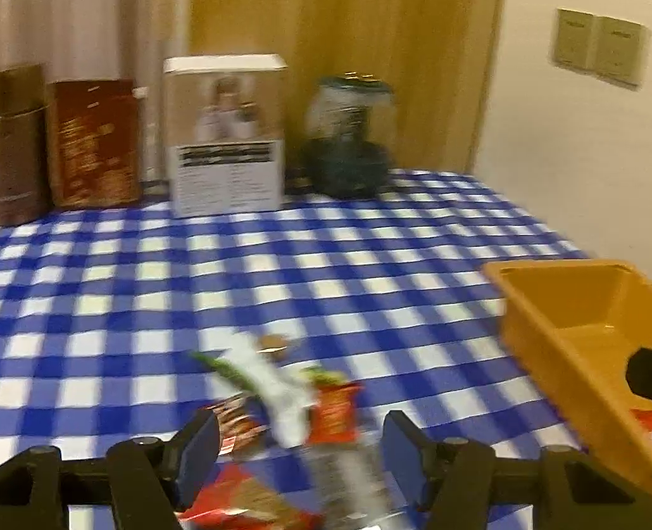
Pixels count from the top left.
depth reading for the white box (millimetres) = 520
blue-and-white checked tablecloth position in the image = (75, 309)
depth at the surface at (249, 257) (millimetres) = 484
depth at the surface at (38, 35) (millimetres) = 1111
